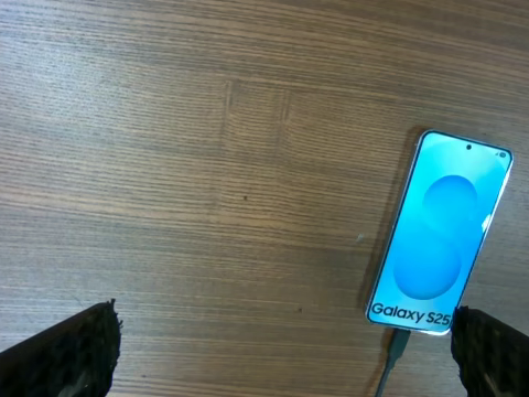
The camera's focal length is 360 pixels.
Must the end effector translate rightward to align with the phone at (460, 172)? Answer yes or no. Yes.
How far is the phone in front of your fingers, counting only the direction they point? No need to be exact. 16 cm.
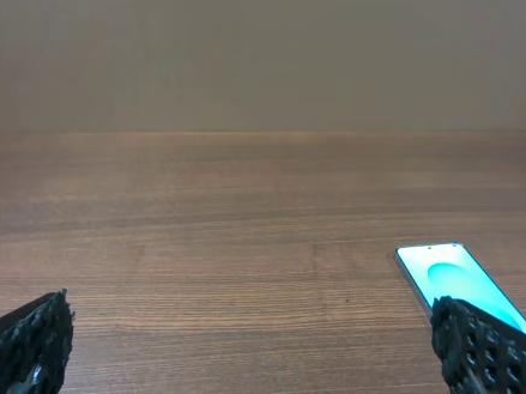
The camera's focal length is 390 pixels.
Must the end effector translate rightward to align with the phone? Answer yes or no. Yes.
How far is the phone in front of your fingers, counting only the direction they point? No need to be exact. 21 cm.
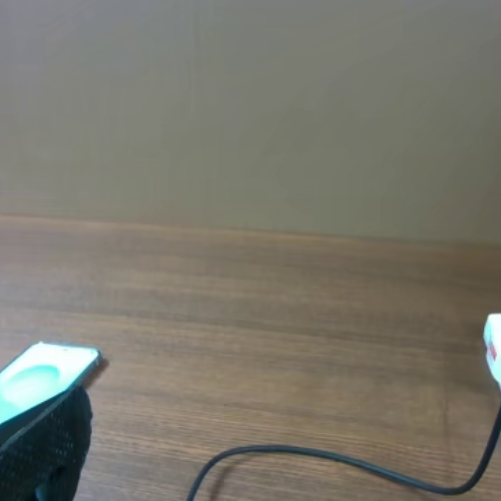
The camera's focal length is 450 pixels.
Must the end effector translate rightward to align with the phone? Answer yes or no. No.
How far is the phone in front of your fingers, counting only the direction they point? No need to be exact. 22 cm.
